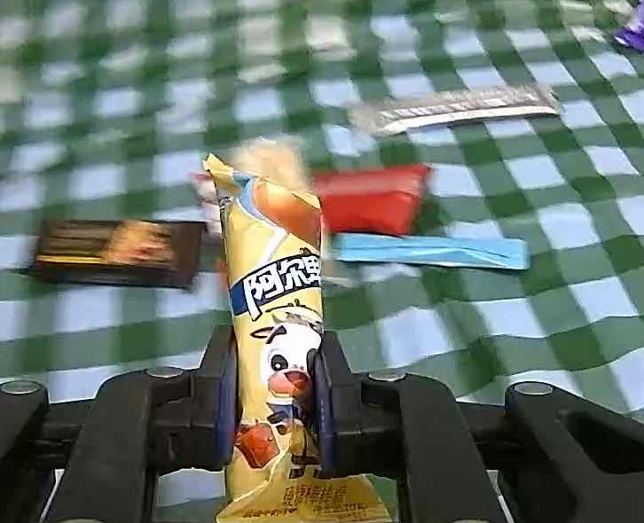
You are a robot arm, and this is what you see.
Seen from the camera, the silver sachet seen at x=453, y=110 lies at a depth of 469 millimeters.
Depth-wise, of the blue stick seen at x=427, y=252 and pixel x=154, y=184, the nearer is the blue stick seen at x=427, y=252.
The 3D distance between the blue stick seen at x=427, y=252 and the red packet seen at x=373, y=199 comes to 48 millimeters.
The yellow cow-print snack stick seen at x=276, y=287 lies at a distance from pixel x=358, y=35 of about 463 millimeters.
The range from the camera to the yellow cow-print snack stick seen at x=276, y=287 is 142 millimeters.
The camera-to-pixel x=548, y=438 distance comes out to 80 millimeters.
